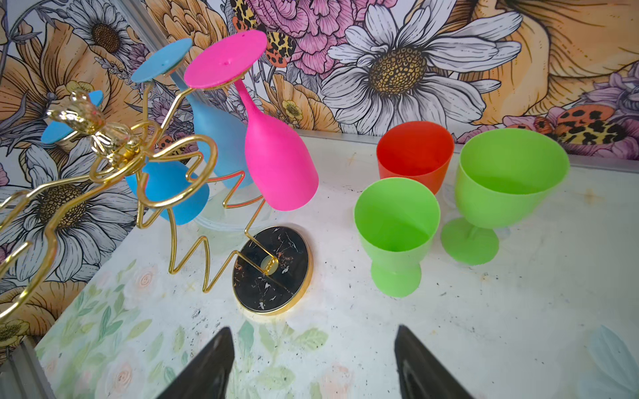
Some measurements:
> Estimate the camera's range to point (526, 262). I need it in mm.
311 mm or so.
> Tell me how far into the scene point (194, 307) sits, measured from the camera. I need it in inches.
That's 17.2 in.
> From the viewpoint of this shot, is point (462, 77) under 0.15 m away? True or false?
False.
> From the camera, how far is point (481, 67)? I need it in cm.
It's roughly 34.6 cm from the lens.
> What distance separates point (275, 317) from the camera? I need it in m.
Approximately 0.378 m.
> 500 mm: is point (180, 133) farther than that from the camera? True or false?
True.
